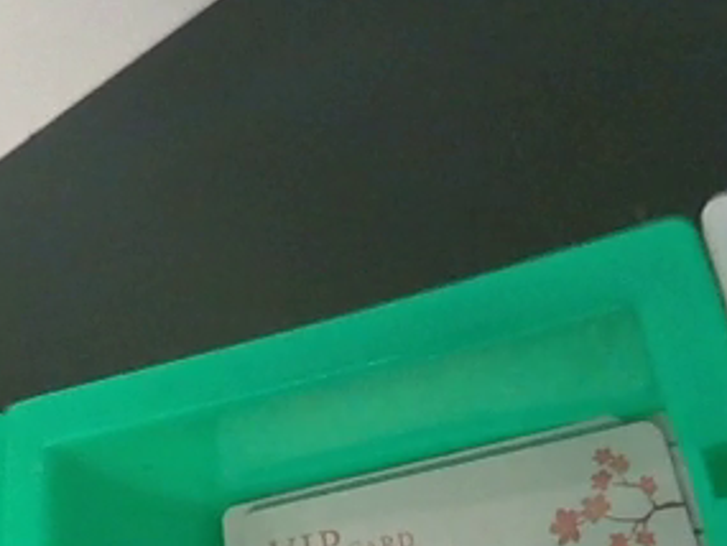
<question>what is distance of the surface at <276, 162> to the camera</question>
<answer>That's 27.6 cm.</answer>
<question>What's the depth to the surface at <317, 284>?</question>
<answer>About 25.5 cm from the camera.</answer>
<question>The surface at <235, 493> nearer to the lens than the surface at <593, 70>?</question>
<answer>Yes</answer>
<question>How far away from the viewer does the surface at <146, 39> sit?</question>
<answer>Looks like 31.5 cm.</answer>
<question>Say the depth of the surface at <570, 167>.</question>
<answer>Maybe 24.1 cm.</answer>
